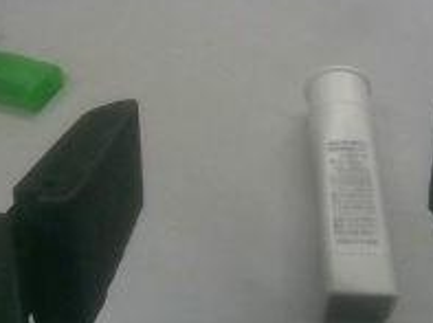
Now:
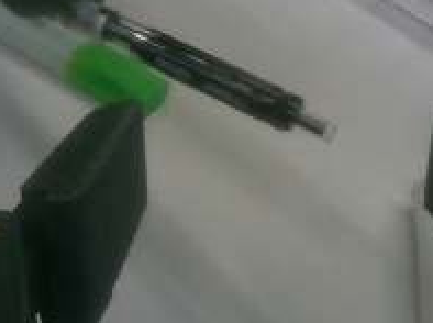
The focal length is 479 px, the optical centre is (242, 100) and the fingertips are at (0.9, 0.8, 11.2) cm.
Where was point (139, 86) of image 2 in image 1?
[28, 78]
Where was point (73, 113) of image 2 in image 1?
out of view
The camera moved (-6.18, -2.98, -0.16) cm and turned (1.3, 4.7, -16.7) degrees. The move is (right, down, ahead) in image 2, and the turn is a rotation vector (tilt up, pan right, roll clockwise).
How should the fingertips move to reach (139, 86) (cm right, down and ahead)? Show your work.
Match in image 1: (28, 78)
Lens distortion: small
Corrected for the turn = (28, 78) rotated by (-1.3, -4.7, 16.7) degrees = (-5, 19)
Disparity in x = -5 − 139 = -144 px
Pixels from centre = -5 − 242 = -247 px
Depth = (focal length × move right − pixels from centre × move ahead) / disparity = (479 × (-6.18) − (-247) × (-0.16)) / (-144) = (-2960.22 − 39.52) / (-144) = -2999.74 / (-144) = 20.8 cm
Right of the camera = (x − centre x) × depth / focal length = (139 − 242) × 20.8 / 479 = -4.5 cm
Down from the camera = (y − centre y) × depth / focal length = (86 − 100) × 20.8 / 479 = -0.6 cm
Offset = (right, down, depth) − fingertips = (-4.5, -0.6, 20.8) − (0.9, 0.8, 11.2) = (-5.4, -1.4, 9.6) cm
Between the fingers? no
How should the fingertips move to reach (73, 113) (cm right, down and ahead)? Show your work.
Match in image 1: out of view, so can't triangulate
Depth ≈ 20.4 cm
Right of the camera = (x − centre x) × depth / focal length = (73 − 242) × 20.4 / 479 = -7.2 cm
Down from the camera = (y − centre y) × depth / focal length = (113 − 100) × 20.4 / 479 = 0.6 cm
Offset = (right, down, depth) − fingertips = (-7.2, 0.6, 20.4) − (0.9, 0.8, 11.2) = (-8.1, -0.2, 9.2) cm
Between the fingers? no
